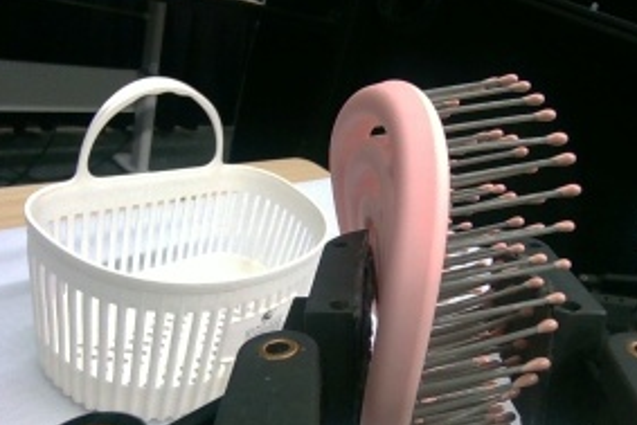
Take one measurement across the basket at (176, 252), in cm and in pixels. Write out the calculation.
Real span ~ 16.4 cm
Edges: (50, 379), (234, 167)
Span in pixels = sqrt((234 - 50)**2 + (379 - 167)**2) = 281 px
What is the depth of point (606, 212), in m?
1.277
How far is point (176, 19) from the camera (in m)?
1.957
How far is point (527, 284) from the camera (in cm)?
8.4
